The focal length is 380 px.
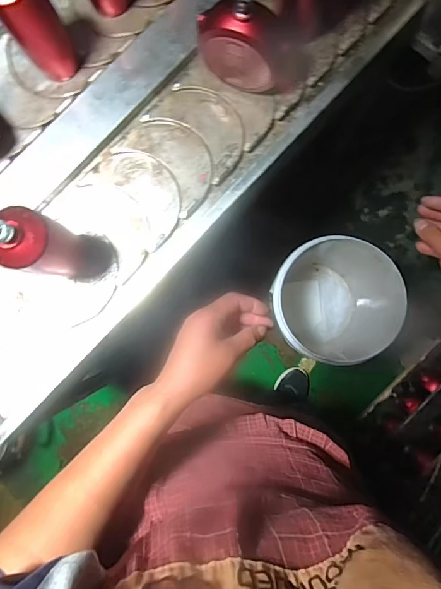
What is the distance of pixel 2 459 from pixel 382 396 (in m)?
1.130

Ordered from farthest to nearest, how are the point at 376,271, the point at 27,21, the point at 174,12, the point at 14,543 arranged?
1. the point at 376,271
2. the point at 174,12
3. the point at 27,21
4. the point at 14,543

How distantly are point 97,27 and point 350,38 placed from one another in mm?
444

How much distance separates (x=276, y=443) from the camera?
462 mm

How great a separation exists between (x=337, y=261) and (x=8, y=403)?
1.029 metres

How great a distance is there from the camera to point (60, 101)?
0.641 m

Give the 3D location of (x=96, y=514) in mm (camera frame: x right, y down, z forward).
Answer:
(-100, 178, 318)

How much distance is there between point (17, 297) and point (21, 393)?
0.160m

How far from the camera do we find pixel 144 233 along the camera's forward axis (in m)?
0.626

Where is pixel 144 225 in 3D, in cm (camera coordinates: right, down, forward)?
(-12.6, -11.5, 62.9)

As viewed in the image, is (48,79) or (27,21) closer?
(27,21)

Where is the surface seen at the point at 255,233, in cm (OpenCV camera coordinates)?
(9.3, -16.2, 100.1)

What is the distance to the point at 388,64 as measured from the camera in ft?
3.590

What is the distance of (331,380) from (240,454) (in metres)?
1.083

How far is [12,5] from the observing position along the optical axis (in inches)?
19.76

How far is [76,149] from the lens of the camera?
640 mm

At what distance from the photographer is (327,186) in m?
1.260

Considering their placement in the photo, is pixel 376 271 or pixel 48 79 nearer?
pixel 48 79

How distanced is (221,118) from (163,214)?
0.196 m

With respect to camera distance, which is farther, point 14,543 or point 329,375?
point 329,375

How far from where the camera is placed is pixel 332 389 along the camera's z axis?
1.433 m

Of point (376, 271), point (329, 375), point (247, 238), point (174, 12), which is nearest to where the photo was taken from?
point (174, 12)

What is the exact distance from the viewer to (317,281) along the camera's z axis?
1.274 meters
